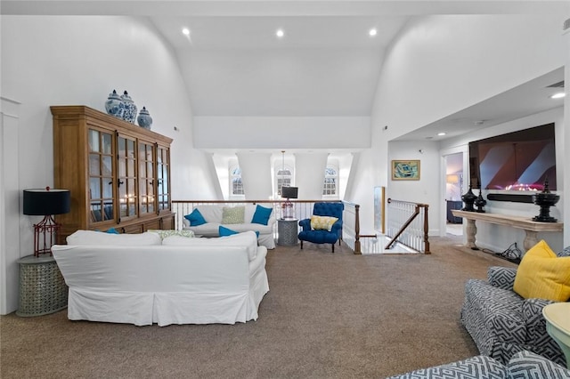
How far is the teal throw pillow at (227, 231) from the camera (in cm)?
323.4
